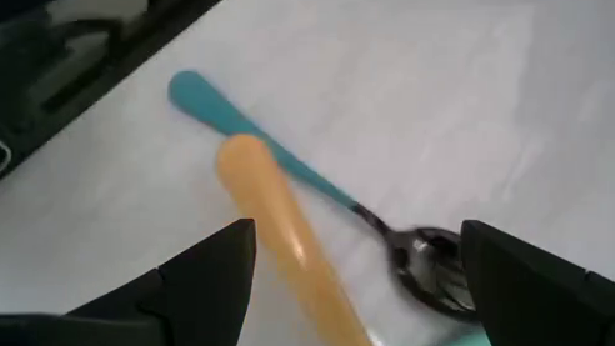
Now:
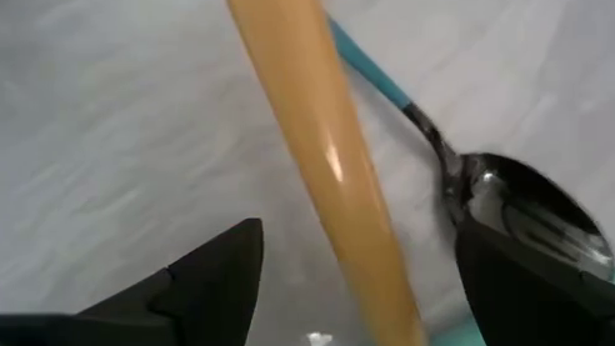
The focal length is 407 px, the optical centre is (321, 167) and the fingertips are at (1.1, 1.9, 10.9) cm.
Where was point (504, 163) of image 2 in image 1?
[430, 234]
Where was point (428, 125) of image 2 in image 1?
[372, 216]
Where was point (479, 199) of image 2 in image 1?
[416, 263]
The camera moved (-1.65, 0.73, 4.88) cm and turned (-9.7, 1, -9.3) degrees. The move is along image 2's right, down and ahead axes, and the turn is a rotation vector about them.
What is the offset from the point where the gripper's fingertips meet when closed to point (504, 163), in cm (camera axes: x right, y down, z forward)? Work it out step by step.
Match in image 1: (430, 234)
Lens distortion: small
With the camera's turn undone = (430, 234) rotated by (9.7, -1, 9.3) degrees = (414, 180)
Parallax in x = 414 − 504 = -90 px
Pixels from centre = 414 − 321 = 93 px
Depth = (focal length × move right − pixels from centre × move ahead) ÷ parallax = (407 × (-1.65) − 93 × 4.88) ÷ (-90) = (-671.55 − 453.84) ÷ (-90) = -1125.39 ÷ (-90) = 12.5 cm
Right of the camera = (x − centre x) × depth ÷ focal length = (504 − 321) × 12.5 ÷ 407 = 5.6 cm
Down from the camera = (y − centre y) × depth ÷ focal length = (163 − 167) × 12.5 ÷ 407 = -0.1 cm
From the fingertips = (right, down, depth) − fingertips = (5.6, -0.1, 12.5) − (1.1, 1.9, 10.9) = (4.5, -2.0, 1.6) cm
If I closed now, would that point be between the fingertips? no
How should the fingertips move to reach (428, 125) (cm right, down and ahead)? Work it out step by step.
Match in image 1: (372, 216)
Lens distortion: small
With the camera's turn undone = (372, 216) rotated by (9.7, -1, 9.3) degrees = (362, 154)
Parallax in x = 362 − 428 = -66 px
Pixels from centre = 362 − 321 = 41 px
Depth = (focal length × move right − pixels from centre × move ahead) ÷ parallax = (407 × (-1.65) − 41 × 4.88) ÷ (-66) = (-671.55 − 200.08) ÷ (-66) = -871.63 ÷ (-66) = 13.2 cm
Right of the camera = (x − centre x) × depth ÷ focal length = (428 − 321) × 13.2 ÷ 407 = 3.5 cm
Down from the camera = (y − centre y) × depth ÷ focal length = (125 − 167) × 13.2 ÷ 407 = -1.4 cm
From the fingertips = (right, down, depth) − fingertips = (3.5, -1.4, 13.2) − (1.1, 1.9, 10.9) = (2.4, -3.3, 2.3) cm
If I closed now, would that point be between the fingertips? no
